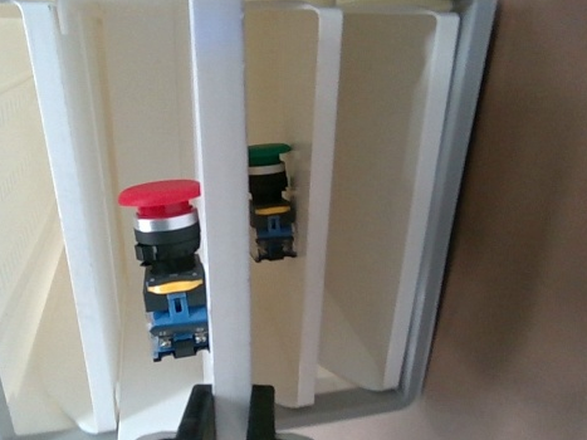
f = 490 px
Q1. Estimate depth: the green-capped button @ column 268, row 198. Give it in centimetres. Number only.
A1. 33.6

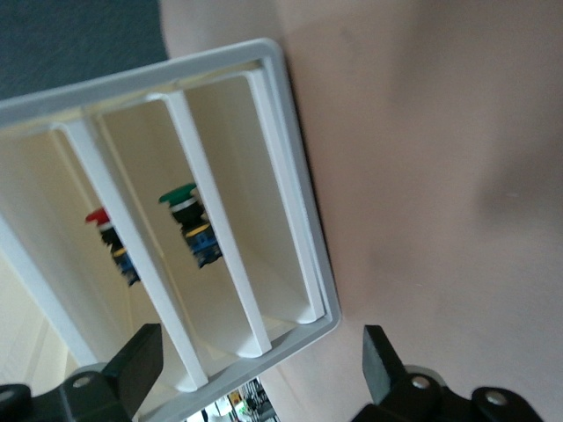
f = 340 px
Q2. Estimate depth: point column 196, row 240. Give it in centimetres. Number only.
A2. 32.5

